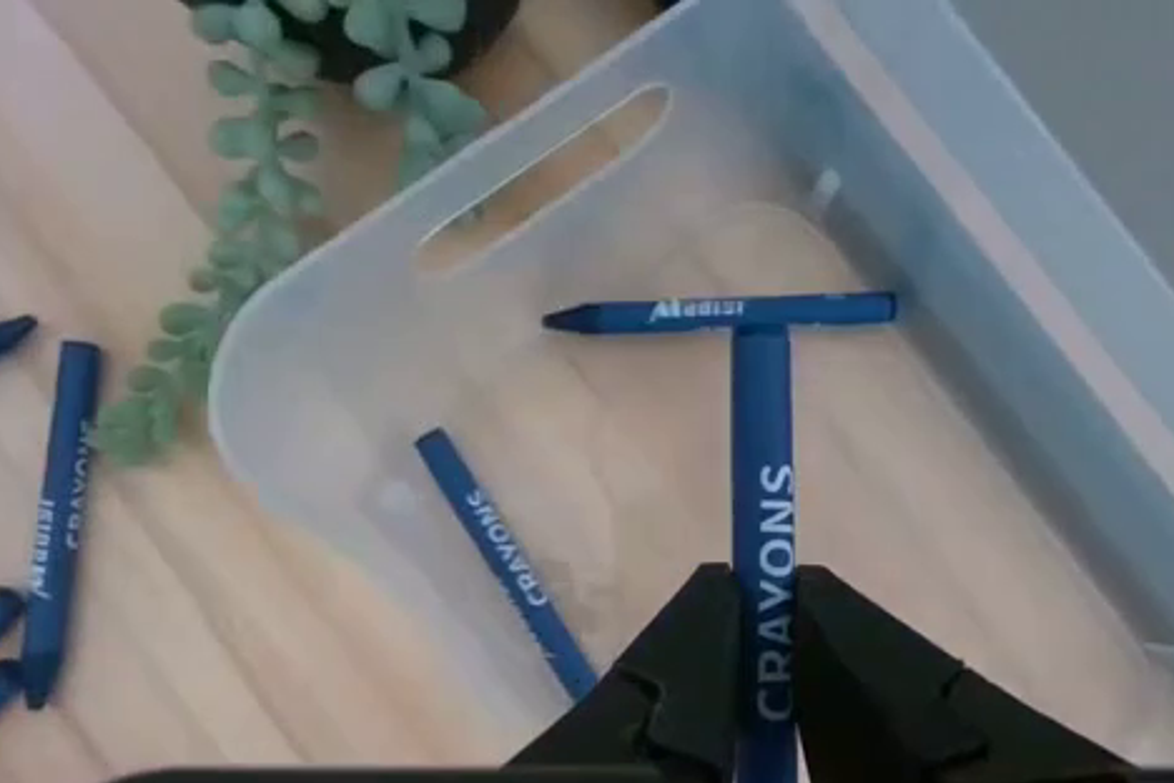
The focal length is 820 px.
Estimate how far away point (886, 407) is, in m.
0.211
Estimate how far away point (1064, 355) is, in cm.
16.8
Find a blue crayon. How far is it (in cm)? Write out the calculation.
Location: (61, 505)
Endpoints: (37, 706), (81, 343)
Size in pixels = √((81 - 37)² + (706 - 343)²) = 366 px
True size ≈ 8.7 cm
Depth = focal length × true size / size in pixels = 820 × 8.7 / 366 = 19.5 cm
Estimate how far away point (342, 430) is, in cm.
20.4
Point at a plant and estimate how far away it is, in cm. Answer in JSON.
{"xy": [267, 204], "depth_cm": 18.6}
